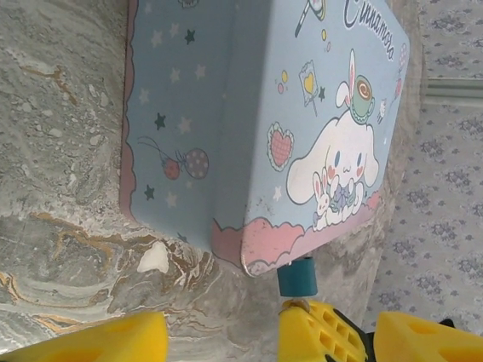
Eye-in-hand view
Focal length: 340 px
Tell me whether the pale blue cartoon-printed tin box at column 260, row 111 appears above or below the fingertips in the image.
In the image, the pale blue cartoon-printed tin box at column 260, row 111 is above the fingertips.

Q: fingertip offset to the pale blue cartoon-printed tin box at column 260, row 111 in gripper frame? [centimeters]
Estimate: 0cm to the left, 5cm up and 4cm forward.

